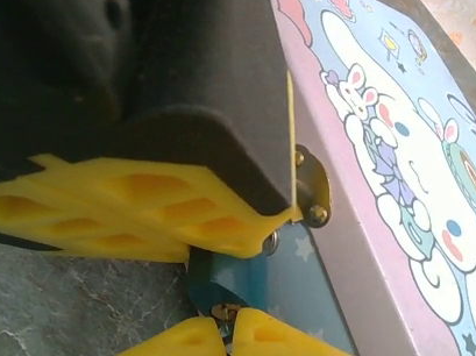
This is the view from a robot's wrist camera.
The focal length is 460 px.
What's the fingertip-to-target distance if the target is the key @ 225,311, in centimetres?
0.5 cm.
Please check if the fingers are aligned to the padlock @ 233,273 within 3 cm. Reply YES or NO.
YES.
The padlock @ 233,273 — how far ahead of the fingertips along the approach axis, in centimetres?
0.7 cm.
